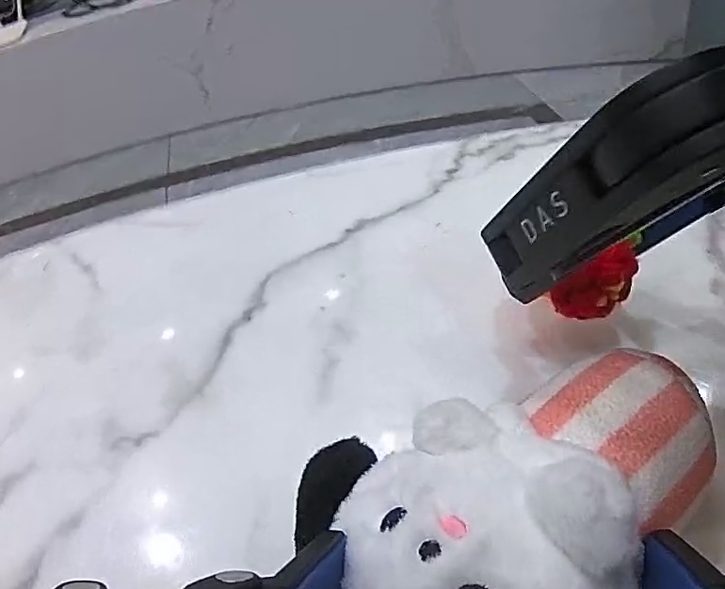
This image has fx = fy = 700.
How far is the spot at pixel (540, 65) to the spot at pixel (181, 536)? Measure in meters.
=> It's about 1.562m.
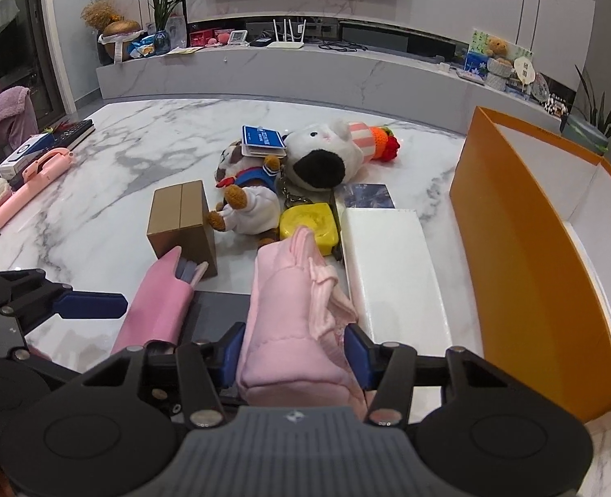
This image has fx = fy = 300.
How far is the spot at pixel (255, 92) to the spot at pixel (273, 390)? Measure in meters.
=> It's about 1.851m.
